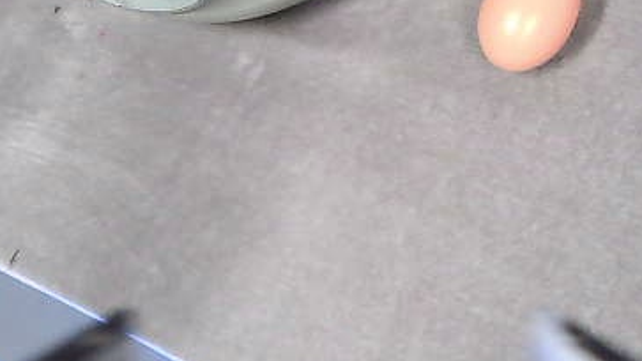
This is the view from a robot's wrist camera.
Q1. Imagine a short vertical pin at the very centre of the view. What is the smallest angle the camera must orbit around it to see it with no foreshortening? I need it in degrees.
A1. 62

